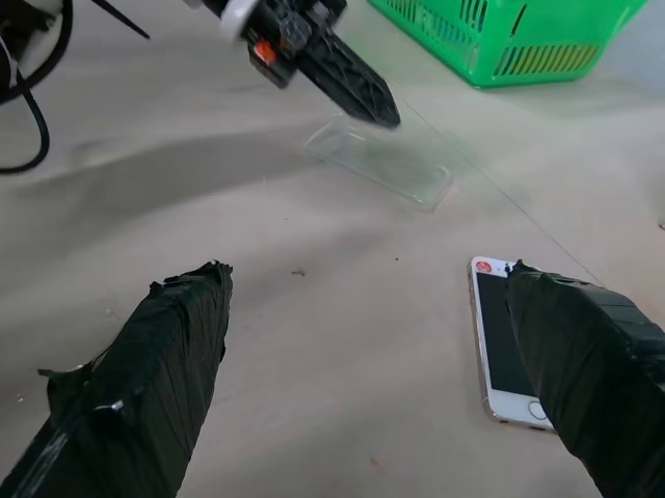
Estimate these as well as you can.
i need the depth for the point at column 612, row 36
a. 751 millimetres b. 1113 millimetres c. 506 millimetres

c. 506 millimetres

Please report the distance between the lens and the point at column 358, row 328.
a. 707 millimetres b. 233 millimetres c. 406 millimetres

b. 233 millimetres

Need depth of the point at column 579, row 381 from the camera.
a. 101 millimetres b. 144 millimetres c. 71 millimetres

c. 71 millimetres

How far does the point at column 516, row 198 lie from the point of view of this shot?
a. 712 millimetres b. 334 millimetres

b. 334 millimetres

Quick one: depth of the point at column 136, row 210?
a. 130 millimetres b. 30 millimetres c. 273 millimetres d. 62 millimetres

c. 273 millimetres

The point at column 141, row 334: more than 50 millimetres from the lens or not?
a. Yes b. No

a. Yes

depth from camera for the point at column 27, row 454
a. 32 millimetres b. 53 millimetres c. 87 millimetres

b. 53 millimetres

